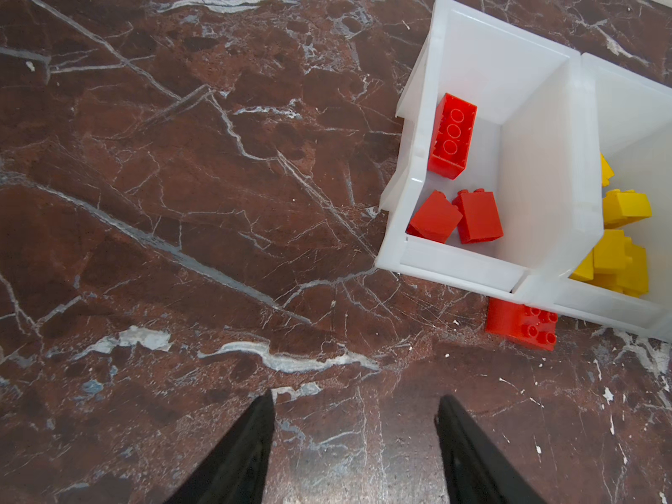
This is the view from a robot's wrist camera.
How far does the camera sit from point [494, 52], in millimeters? Roughly 212mm from the viewpoint.
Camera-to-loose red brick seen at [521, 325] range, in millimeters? Roughly 213mm from the viewpoint.
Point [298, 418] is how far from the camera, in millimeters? Roughly 198mm.
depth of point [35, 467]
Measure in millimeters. I'd say 178mm.
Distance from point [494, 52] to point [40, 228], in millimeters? About 348mm apart.
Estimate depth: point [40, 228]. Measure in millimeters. About 207mm from the camera.
